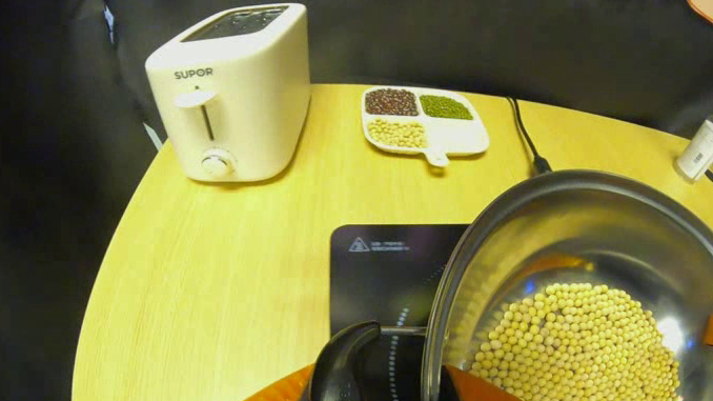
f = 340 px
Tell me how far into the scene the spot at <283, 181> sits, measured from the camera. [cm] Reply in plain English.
Looking through the camera, the spot at <283, 181> is about 33.2 centimetres away.
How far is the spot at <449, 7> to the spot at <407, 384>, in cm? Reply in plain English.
The spot at <449, 7> and the spot at <407, 384> sit about 49.1 centimetres from each other.
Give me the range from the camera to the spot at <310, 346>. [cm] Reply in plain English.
The spot at <310, 346> has a depth from the camera of 21.8 centimetres.
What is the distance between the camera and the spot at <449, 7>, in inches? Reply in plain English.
The z-distance from the camera to the spot at <449, 7> is 15.2 inches.
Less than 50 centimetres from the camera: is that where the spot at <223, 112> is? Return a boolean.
true
